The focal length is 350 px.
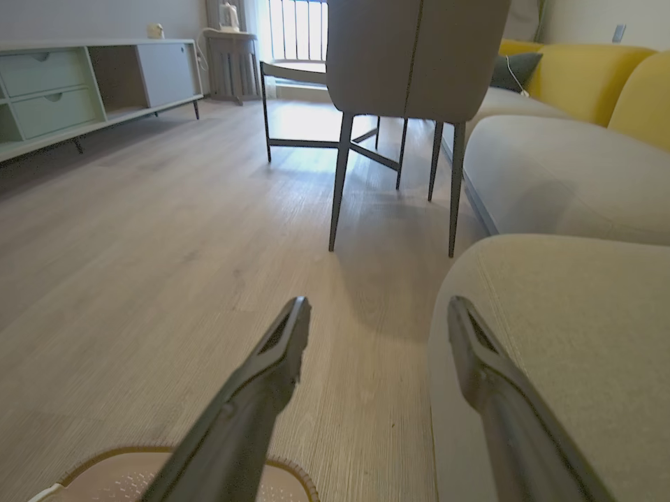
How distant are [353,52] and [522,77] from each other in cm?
180.7

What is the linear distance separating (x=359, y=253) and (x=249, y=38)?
3.031m

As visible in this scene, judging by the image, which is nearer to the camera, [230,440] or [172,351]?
[230,440]

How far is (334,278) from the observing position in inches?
38.00

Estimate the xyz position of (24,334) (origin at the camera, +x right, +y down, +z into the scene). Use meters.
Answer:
(-0.674, 0.183, 0.810)

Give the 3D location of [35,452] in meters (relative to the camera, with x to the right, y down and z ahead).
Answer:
(-0.468, 0.317, 0.573)

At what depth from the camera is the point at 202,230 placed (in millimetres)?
1226

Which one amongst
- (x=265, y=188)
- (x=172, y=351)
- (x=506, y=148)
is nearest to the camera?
(x=172, y=351)

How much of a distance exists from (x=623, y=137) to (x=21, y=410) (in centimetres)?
163.2

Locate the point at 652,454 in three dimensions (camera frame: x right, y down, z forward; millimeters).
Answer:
(206, 134, 196)

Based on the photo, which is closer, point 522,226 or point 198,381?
point 198,381

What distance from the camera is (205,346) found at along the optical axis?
2.515 feet

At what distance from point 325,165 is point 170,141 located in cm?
102.6

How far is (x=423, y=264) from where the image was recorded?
1023 millimetres

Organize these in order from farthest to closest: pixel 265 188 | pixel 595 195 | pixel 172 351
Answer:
pixel 265 188 > pixel 172 351 > pixel 595 195

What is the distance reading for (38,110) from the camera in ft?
4.981

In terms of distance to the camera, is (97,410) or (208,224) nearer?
(97,410)

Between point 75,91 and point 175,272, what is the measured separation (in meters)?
1.268

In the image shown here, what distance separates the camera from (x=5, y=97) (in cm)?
138.8

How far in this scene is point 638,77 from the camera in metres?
1.244

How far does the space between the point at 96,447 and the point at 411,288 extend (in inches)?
28.06

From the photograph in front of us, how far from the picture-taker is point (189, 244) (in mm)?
1141

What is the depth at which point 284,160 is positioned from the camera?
1.897 metres
